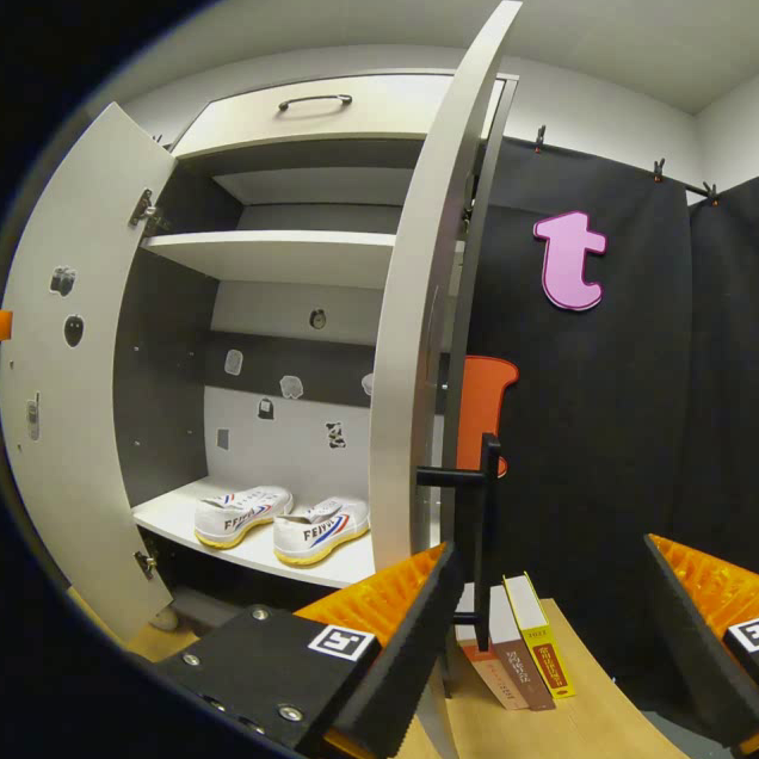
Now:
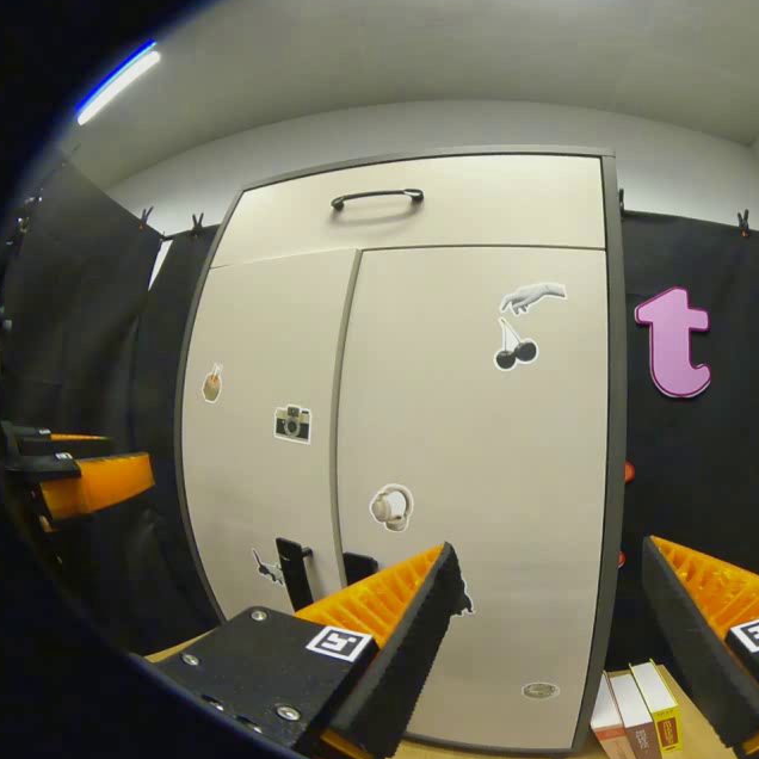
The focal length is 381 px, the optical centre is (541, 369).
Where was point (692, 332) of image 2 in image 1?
[588, 252]
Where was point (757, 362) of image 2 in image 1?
[649, 289]
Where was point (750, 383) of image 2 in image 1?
[640, 306]
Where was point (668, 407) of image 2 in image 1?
[555, 317]
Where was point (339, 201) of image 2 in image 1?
[285, 104]
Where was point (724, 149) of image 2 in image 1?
[667, 115]
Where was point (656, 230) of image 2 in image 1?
[573, 165]
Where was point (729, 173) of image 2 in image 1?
[666, 134]
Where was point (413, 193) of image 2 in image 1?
[344, 98]
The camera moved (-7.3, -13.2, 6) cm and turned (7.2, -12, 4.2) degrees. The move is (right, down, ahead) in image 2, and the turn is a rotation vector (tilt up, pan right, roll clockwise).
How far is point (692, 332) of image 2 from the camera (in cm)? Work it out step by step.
Match in image 1: (588, 252)
Lens distortion: too large to triangulate
Estimated depth ≈ 84.3 cm
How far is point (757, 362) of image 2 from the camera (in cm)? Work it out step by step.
Match in image 1: (649, 289)
Lens distortion: too large to triangulate
Estimated depth ≈ 85.8 cm
